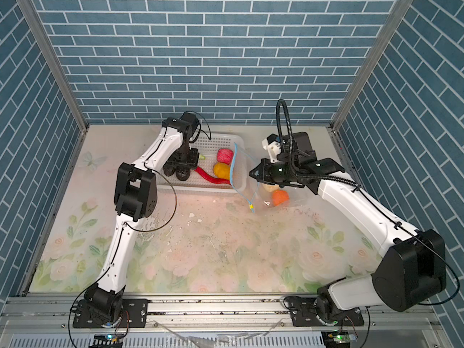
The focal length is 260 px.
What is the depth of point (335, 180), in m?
0.562
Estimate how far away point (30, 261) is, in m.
0.886
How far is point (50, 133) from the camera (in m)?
0.995
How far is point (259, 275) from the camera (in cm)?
82.4
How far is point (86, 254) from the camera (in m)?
0.862
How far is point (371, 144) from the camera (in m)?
1.017
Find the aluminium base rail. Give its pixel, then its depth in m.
(30, 328), 0.736 m
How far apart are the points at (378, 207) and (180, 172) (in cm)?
64.8
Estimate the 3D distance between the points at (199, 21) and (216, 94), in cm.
31.7
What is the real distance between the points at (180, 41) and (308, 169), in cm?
64.5
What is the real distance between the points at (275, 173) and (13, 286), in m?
0.851
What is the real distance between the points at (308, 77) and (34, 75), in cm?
102.6
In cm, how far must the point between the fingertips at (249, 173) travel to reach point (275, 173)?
12.4
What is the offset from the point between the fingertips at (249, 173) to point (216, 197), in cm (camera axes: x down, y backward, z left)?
10.7, -15.6, 9.6
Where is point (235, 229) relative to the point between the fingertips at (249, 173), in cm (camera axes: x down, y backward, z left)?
20.1, -7.9, 3.4
